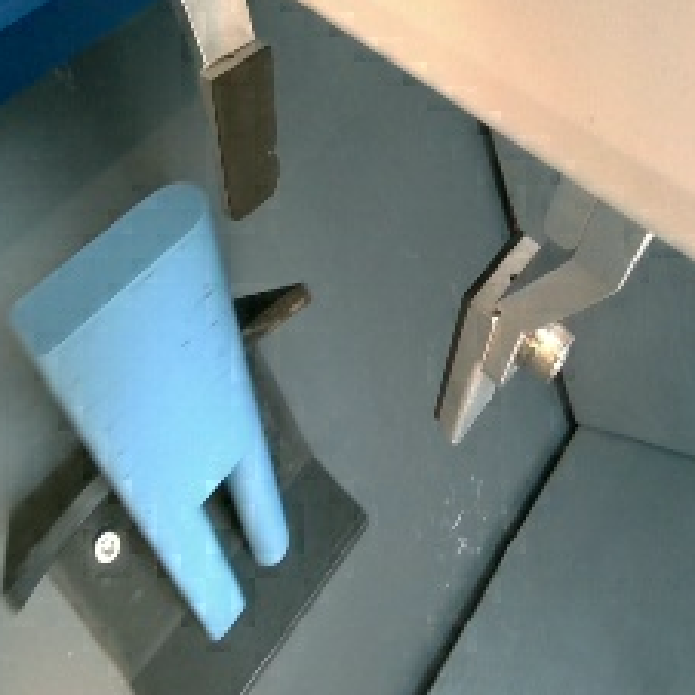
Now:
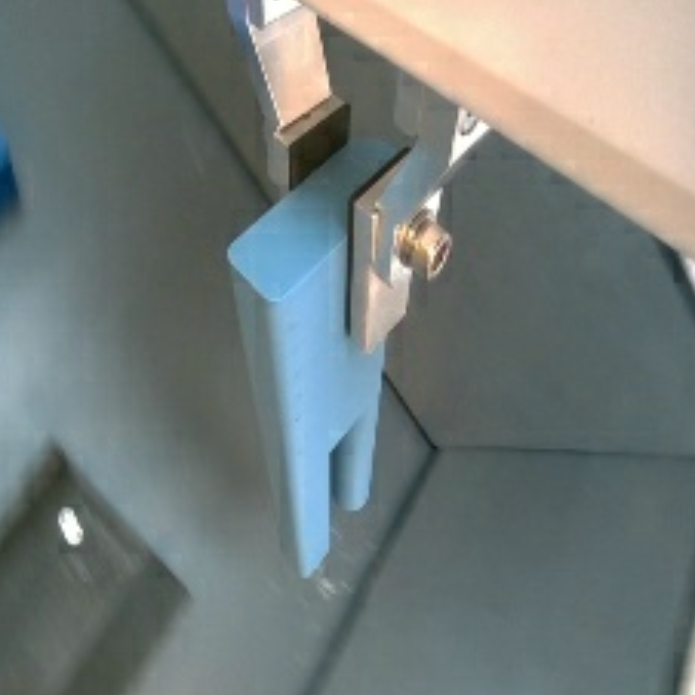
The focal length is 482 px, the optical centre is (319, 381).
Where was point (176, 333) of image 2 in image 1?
[363, 209]
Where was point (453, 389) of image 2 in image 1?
[614, 365]
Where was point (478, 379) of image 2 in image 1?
[645, 362]
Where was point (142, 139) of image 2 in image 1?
out of view
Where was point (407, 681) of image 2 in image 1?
[547, 668]
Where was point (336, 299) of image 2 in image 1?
moved
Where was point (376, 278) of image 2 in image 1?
moved
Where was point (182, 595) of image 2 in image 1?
[364, 523]
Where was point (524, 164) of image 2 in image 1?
out of view
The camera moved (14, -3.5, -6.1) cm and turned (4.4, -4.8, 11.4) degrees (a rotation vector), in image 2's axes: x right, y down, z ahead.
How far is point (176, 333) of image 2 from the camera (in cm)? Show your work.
Match in image 1: (363, 209)
Lens distortion: small, but non-square pixels can throw off triangulation
Estimated depth ≈ 35.0 cm
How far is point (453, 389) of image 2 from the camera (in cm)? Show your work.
Match in image 1: (614, 365)
Lens distortion: small
Corrected for the turn = (614, 365) rotated by (-4.4, 4.8, -11.4) degrees = (665, 337)
Shift in x = 665 - 453 = 212 px
Pixels from centre = 665 - 319 = 346 px
Depth = (focal length × move right - pixels from centre × move ahead) / shift = (482 × 14 - 346 × (-6.1)) / 212 = (6748 - (-2110.6)) / 212 = 8858.6 / 212 = 41.8 cm
